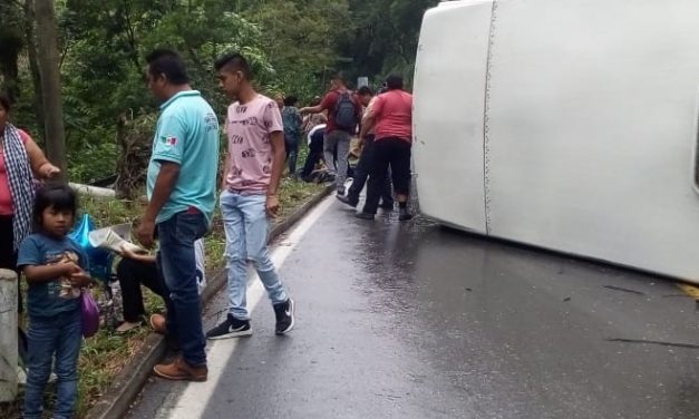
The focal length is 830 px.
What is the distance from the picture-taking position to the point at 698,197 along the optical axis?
661 centimetres

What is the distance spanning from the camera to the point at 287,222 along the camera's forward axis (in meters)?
10.3

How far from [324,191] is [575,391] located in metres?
9.23

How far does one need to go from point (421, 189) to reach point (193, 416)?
574 centimetres

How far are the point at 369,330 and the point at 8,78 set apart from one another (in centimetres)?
1060

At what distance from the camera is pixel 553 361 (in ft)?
17.0

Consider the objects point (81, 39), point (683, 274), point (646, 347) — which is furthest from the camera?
point (81, 39)

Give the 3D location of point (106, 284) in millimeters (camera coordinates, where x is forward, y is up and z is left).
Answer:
(5410, -490, 1583)

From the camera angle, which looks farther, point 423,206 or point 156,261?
point 423,206

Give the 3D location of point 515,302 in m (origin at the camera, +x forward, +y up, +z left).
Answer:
(6.62, -0.74, -1.32)

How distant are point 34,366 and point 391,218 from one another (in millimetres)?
7388

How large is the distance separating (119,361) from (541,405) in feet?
8.05

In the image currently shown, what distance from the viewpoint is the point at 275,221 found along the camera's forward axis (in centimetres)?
1014

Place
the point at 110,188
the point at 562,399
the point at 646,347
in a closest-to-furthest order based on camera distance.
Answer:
1. the point at 562,399
2. the point at 646,347
3. the point at 110,188

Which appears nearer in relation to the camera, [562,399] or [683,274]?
[562,399]

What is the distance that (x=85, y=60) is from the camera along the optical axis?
1565cm

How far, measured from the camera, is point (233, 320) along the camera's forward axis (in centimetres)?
562

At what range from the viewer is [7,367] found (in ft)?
13.5

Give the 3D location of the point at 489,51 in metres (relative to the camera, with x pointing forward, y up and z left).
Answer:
(8.34, 1.58, -1.41)

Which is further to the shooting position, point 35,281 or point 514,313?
point 514,313

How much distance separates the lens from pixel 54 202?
3873mm

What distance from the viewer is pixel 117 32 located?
1551 cm

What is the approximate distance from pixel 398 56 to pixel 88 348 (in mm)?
41521
